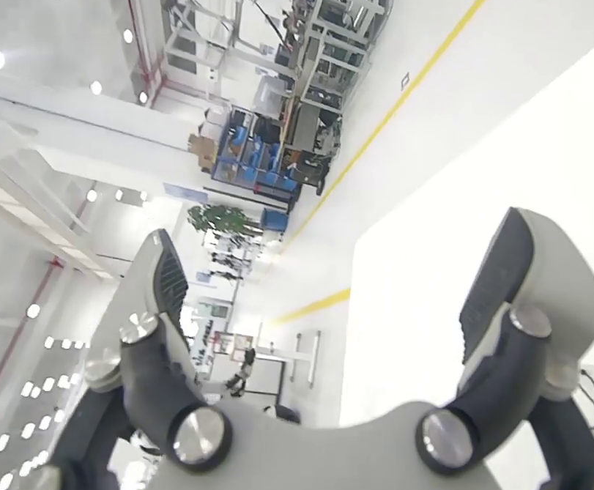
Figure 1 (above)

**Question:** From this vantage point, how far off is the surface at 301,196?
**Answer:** 5.48 m

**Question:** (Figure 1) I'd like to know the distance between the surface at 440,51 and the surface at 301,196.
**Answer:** 3.57 m

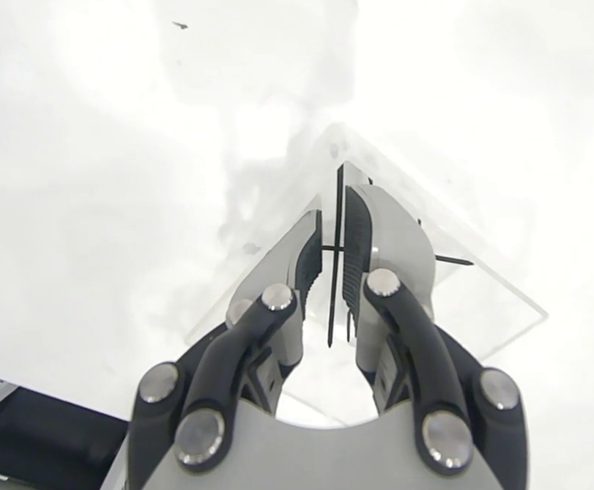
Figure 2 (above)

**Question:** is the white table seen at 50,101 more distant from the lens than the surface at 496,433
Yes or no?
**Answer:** yes

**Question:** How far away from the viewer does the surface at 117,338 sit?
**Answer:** 0.20 m

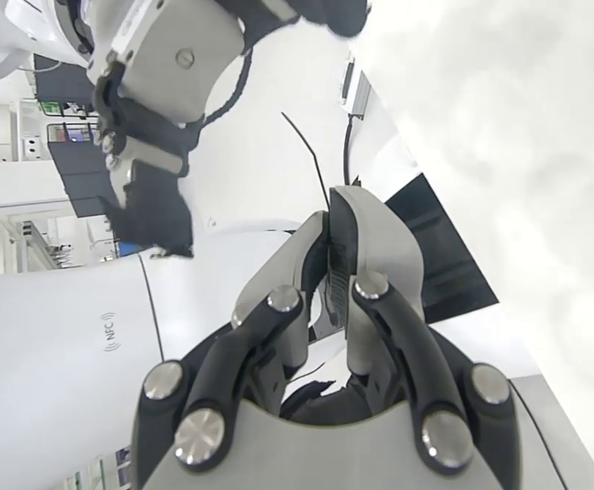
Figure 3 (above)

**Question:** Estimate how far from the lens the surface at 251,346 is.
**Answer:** 0.08 m

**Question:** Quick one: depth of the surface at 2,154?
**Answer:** 5.08 m

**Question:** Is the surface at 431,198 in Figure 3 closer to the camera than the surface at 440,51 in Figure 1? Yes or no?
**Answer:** yes

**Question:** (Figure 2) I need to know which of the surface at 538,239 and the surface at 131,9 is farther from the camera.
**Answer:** the surface at 538,239

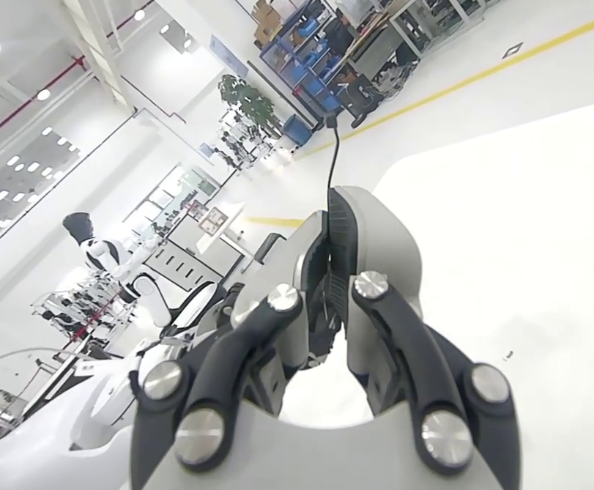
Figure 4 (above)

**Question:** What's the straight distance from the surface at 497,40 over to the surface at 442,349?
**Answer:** 3.33 m

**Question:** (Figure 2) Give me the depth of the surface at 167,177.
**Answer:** 0.14 m

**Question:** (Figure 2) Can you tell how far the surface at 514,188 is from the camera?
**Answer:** 0.12 m

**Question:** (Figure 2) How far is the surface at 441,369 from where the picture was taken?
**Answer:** 0.07 m

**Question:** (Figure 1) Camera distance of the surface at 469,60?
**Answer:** 1.71 m

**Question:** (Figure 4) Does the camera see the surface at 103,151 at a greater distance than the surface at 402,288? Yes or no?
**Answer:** yes

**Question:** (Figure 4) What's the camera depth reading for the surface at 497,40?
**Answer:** 2.39 m

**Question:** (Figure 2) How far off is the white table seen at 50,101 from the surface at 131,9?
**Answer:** 0.05 m

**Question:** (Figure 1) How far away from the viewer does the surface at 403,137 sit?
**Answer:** 2.39 m

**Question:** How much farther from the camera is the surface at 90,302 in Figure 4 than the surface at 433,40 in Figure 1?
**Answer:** 3.09 m

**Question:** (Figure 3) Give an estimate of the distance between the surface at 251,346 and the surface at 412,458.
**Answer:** 0.04 m

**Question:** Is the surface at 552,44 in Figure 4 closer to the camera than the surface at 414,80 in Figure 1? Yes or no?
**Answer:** yes

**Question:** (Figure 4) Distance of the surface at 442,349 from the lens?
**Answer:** 0.08 m

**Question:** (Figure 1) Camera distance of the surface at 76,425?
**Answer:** 0.08 m

